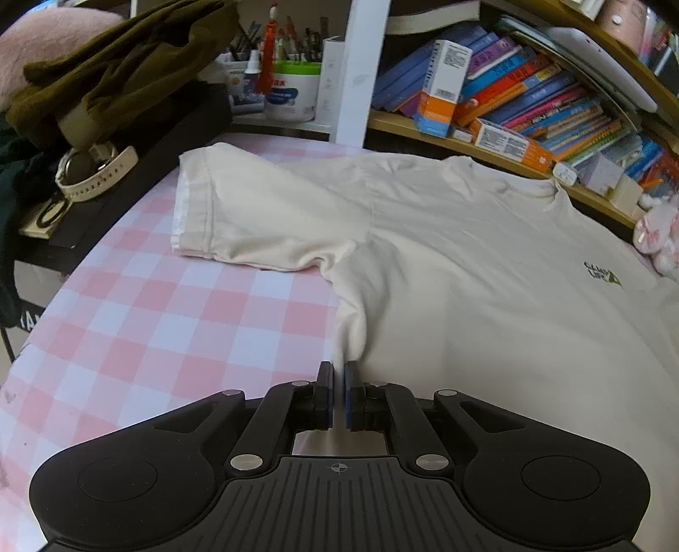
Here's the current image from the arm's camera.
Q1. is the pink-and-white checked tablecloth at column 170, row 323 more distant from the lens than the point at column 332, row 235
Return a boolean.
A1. False

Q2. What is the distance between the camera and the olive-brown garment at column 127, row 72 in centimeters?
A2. Roughly 18.9 centimeters.

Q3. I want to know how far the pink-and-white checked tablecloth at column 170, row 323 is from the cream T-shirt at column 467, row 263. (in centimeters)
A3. Roughly 22.5 centimeters.

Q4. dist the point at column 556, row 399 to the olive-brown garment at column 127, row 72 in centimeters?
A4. Roughly 43.9 centimeters.

